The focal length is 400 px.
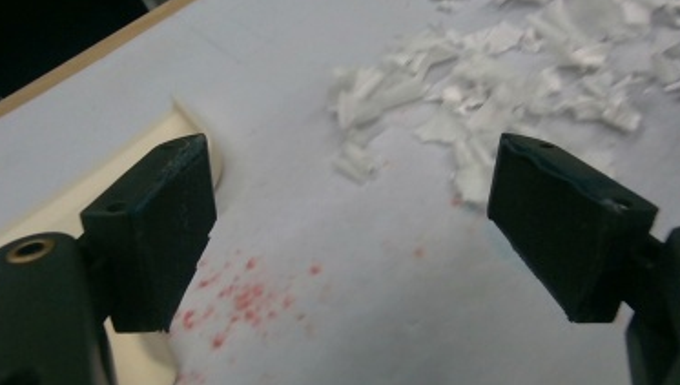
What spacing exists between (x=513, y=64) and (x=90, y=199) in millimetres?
265

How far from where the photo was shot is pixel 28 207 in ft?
0.849

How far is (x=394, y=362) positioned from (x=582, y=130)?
133 mm

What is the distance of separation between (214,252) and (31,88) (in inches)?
14.91

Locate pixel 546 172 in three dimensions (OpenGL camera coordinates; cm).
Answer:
(4.6, 0.5, -8.9)

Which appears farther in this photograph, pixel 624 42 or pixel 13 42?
pixel 13 42

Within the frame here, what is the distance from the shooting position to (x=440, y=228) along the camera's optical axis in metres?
0.173

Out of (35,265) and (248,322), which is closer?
(35,265)

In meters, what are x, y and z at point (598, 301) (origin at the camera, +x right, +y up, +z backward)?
(0.052, -0.022, -0.081)

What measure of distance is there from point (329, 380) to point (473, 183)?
103 millimetres

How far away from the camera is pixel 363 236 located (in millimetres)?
180

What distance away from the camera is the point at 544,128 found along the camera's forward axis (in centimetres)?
18.6

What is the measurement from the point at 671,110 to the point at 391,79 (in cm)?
13.1

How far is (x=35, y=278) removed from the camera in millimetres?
62

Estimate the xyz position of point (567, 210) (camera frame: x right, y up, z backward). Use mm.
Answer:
(48, -4, -84)

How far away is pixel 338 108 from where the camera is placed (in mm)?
217

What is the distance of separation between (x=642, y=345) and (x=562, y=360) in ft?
0.234

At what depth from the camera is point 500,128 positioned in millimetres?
190

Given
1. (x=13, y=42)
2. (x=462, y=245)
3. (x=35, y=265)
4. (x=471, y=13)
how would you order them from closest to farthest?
(x=35, y=265) < (x=462, y=245) < (x=471, y=13) < (x=13, y=42)

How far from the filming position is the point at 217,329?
0.559ft

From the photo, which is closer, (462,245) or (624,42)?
(462,245)

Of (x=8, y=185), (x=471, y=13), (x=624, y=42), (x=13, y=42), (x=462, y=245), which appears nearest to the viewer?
(x=462, y=245)

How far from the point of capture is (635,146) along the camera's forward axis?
0.172 meters
